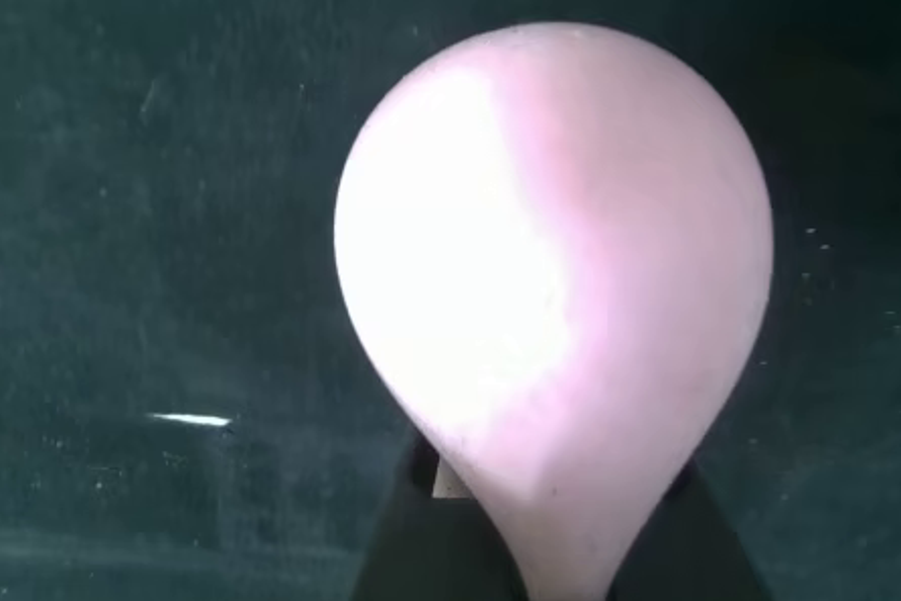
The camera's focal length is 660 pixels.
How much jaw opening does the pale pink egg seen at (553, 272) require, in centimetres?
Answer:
roughly 5.6 cm
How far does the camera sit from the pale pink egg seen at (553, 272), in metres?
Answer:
It's about 0.073 m away.
